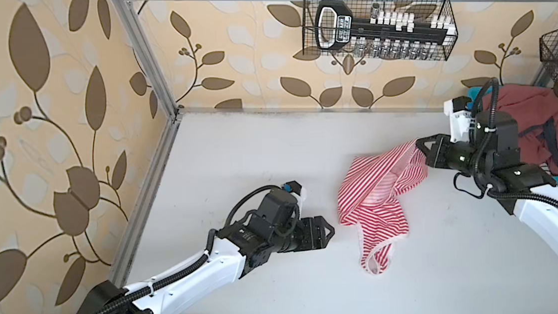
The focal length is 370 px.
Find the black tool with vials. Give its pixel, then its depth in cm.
(380, 31), 85.1 cm
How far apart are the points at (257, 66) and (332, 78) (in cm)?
23.7
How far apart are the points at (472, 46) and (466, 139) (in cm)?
46.2
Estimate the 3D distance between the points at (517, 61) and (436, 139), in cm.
59.0
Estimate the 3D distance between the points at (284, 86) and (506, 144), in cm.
74.7
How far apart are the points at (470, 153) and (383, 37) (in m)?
0.349
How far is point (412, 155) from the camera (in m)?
0.814
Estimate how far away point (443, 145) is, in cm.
71.3
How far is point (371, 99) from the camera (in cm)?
124.3
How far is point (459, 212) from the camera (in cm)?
98.1
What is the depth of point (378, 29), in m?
0.846
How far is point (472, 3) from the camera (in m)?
0.974
